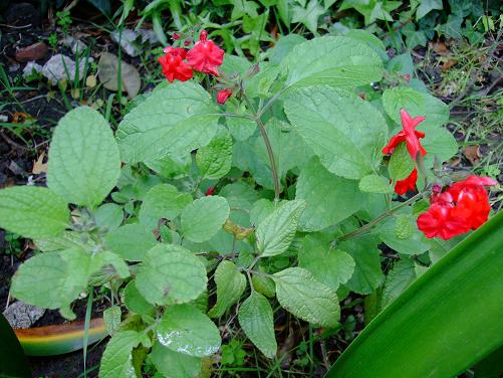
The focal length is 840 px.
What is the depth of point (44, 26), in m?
1.16
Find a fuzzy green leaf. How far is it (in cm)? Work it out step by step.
Position in the image: (83, 158)
Opposite edges: (83, 107), (83, 204)
Size in pixels = 204 − 107 = 97 px
Actual size ≈ 6.4 cm
Depth = focal length × actual size / size in pixels = 840 × 6.4 / 97 = 55.4 cm
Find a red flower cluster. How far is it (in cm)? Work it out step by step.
Position in the image: (411, 148)
Opposite edges: (405, 193), (408, 113)
Size in pixels = √((408 − 405)² + (193 − 113)²) = 80 px
Actual size ≈ 5.8 cm
Depth = focal length × actual size / size in pixels = 840 × 5.8 / 80 = 60.9 cm
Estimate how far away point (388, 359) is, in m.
0.59
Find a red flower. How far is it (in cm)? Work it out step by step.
Position in the image: (457, 208)
Opposite edges: (423, 232), (496, 182)
Size in pixels = √((496 − 423)² + (232 − 182)²) = 88 px
Actual size ≈ 6.1 cm
Depth = focal length × actual size / size in pixels = 840 × 6.1 / 88 = 58.2 cm
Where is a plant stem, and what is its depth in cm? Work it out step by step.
Position in the image: (266, 147)
Opposite edges: (245, 95), (278, 198)
Size in pixels = √((278 − 245)² + (198 − 95)²) = 108 px
Actual size ≈ 8.8 cm
Depth = focal length × actual size / size in pixels = 840 × 8.8 / 108 = 68.4 cm
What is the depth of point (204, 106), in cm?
65.8
